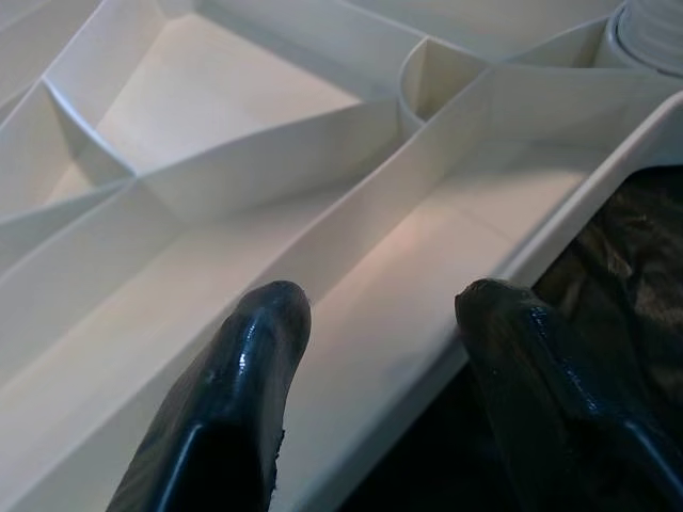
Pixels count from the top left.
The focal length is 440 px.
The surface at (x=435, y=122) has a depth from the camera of 14.3 cm.
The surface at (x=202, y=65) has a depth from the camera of 21.6 cm.
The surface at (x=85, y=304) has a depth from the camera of 15.1 cm.
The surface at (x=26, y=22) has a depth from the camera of 19.1 cm.
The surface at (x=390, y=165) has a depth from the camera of 13.6 cm.
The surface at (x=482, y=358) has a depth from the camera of 8.8 cm.
